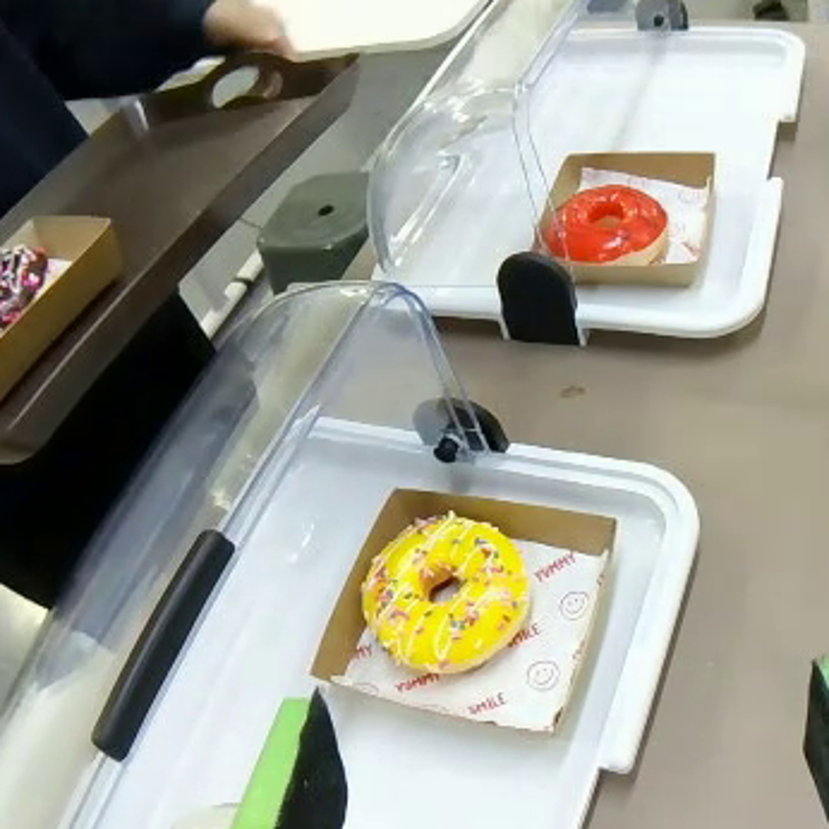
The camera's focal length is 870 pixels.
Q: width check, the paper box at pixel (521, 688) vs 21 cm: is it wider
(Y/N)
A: N
